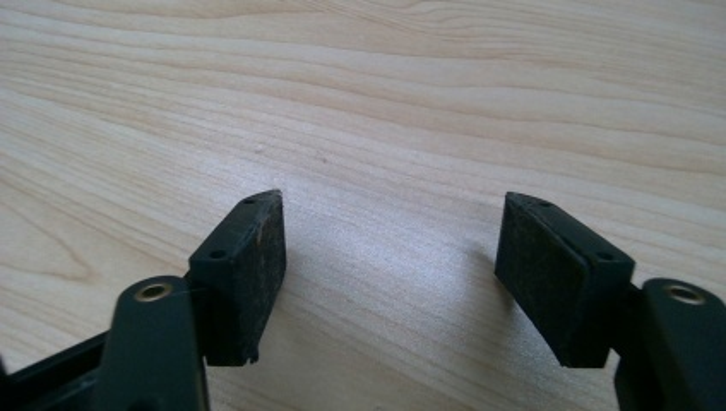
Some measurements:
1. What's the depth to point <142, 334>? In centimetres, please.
~5.5 cm
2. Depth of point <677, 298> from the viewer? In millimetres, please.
~64 mm
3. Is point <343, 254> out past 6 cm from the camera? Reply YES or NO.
YES
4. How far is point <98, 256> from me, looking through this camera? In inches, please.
~4.8 in
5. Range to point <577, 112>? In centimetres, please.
~14.6 cm
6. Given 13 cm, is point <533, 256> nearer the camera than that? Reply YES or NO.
YES
